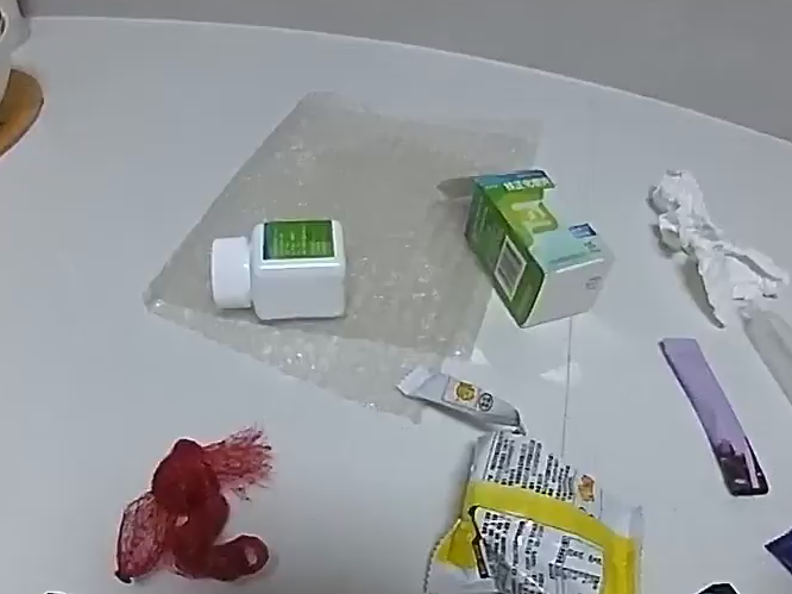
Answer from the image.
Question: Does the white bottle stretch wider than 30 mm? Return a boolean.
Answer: True

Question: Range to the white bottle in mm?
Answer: Roughly 352 mm

